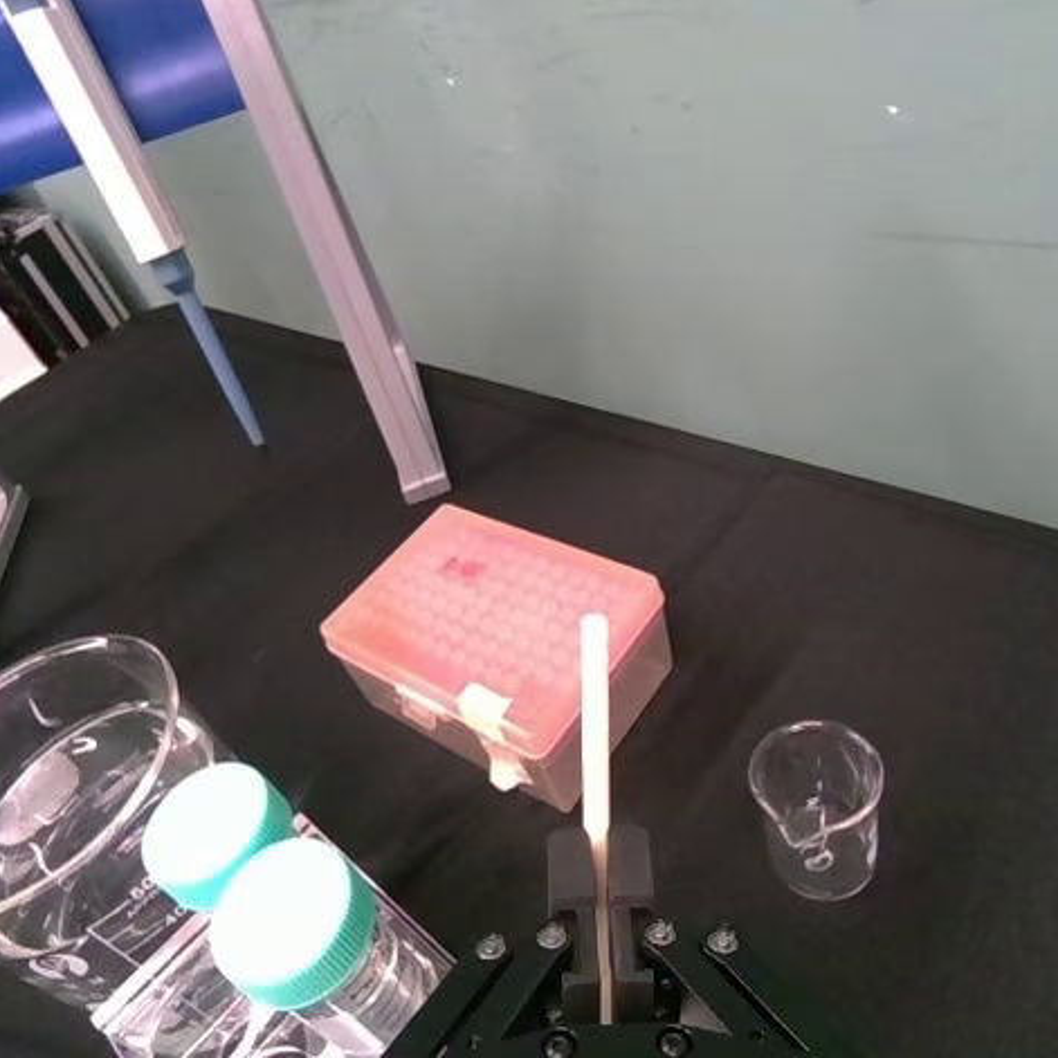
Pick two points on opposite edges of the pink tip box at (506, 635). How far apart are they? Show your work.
Actual span ≈ 12.3 cm
Edges: (389, 557), (633, 721)
Span in the image = sqrt((633 - 389)^2 + (721 - 557)^2) = 294 px
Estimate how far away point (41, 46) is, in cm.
35.2
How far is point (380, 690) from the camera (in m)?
0.361
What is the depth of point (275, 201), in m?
1.113
